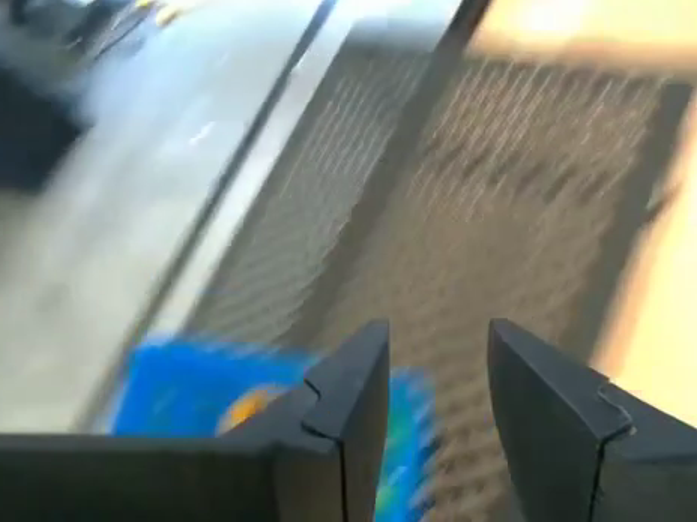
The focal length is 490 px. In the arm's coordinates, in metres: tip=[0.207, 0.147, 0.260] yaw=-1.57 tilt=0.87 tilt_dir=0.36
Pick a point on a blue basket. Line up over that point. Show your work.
Blue basket: at (188, 378)
Spot straight below the gripper: (562, 439)
Offset right in the picture ~ -0.156 m
Offset up in the picture ~ 0.020 m
Picture right, in the arm's axes = (cos(yaw), sin(yaw)) = (cos(-1.57), sin(-1.57)) = (0.001, -1.000)
Picture up, in the arm's axes = (-sin(yaw), cos(yaw)) = (1.000, 0.001)
Move = offset right * picture right + offset up * picture up = -0.156 * (0.001, -1.000) + 0.020 * (1.000, 0.001) = (0.020, 0.156) m
Goal = tip + move = (0.207, 0.147) + (0.020, 0.156) = (0.227, 0.303) m
Distance to move = sqrt(0.020**2 + 0.156**2) = 0.157 m
Lined up already (within 0.02 m)? 0.157 >= 0.02, so no
